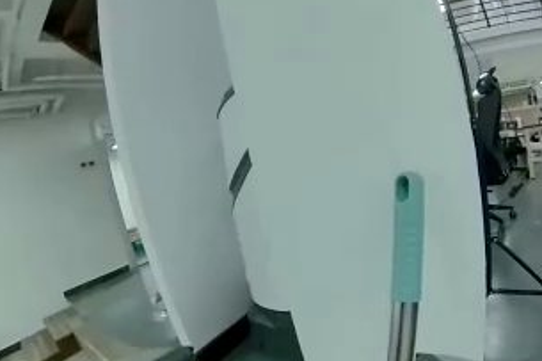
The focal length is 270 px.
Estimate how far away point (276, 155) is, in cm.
25.4
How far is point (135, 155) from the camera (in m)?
0.860
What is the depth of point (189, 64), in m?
1.050
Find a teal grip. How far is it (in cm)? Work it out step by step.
Location: (411, 187)
Edges: (406, 301), (410, 173)
Span in pixels = √((410 − 406)² + (301 − 173)²) = 128 px
Real span ≈ 9.7 cm
Distance = focal length × real span ÷ span in pixels = 270 × 9.7 ÷ 128 = 20.5 cm
